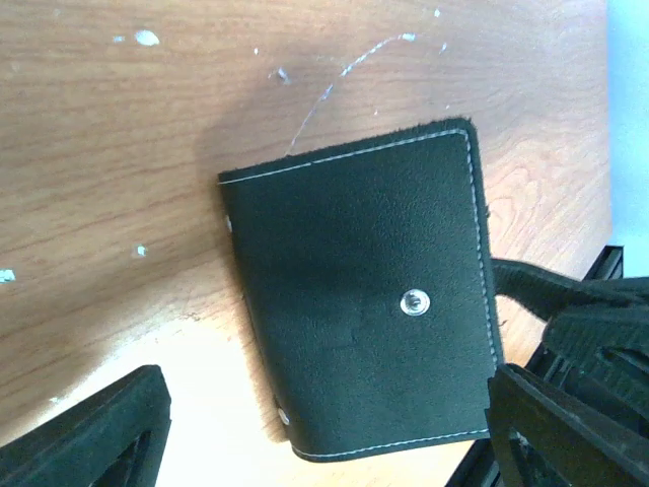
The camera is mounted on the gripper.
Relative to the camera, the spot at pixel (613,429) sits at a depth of 6.2 centimeters.
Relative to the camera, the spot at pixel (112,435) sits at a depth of 7.5 centimeters.
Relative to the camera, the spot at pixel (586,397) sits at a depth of 37.0 centimeters.
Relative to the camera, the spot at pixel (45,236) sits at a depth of 9.6 centimeters.
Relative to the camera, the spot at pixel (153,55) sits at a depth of 11.2 centimeters.
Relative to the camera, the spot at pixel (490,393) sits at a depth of 9.9 centimeters.
